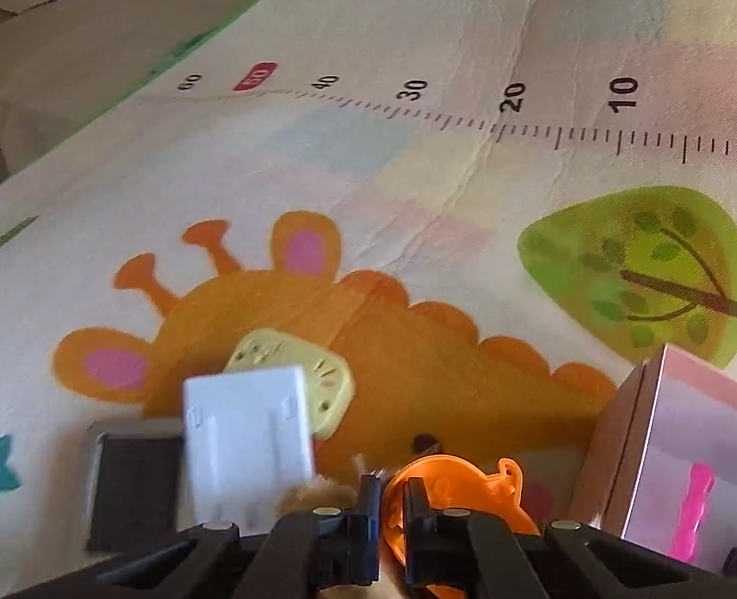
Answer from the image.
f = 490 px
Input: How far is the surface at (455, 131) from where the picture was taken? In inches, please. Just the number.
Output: 15.7
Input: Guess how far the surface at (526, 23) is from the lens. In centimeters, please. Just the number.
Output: 39.0
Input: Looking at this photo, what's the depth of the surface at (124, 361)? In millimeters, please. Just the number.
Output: 240
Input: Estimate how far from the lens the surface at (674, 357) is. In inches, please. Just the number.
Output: 6.8
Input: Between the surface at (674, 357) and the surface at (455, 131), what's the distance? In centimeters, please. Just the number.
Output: 28.2
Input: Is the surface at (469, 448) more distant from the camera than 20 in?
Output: No.
